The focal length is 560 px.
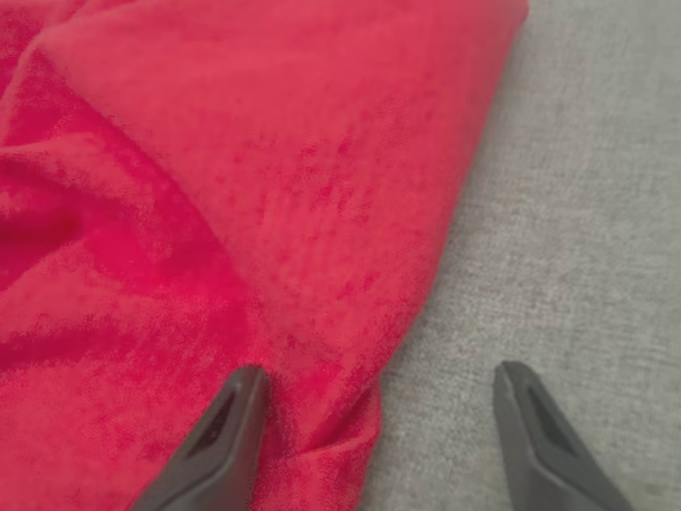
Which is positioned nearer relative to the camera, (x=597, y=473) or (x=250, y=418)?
(x=597, y=473)

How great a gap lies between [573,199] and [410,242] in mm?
34

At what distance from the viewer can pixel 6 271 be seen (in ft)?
0.401

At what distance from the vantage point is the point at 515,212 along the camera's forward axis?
11.5 cm

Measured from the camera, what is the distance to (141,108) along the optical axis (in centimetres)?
10.9

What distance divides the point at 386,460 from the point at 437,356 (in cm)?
2.2

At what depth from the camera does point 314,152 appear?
0.108 metres

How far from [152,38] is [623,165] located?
0.311ft

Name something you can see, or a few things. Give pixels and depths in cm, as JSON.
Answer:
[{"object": "garment", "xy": [98, 217], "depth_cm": 12.1}]

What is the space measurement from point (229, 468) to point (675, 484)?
69 millimetres

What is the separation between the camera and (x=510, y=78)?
134 millimetres

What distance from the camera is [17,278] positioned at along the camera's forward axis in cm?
12.1

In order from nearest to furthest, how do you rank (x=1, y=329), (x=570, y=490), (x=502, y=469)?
(x=570, y=490) → (x=502, y=469) → (x=1, y=329)

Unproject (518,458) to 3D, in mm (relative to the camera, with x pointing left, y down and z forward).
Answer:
(-27, 31, 81)

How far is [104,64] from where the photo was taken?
0.113 m

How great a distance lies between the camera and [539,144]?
0.396 ft

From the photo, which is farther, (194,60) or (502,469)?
(194,60)

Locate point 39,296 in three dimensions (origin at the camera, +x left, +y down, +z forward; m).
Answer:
(0.060, 0.008, 0.116)
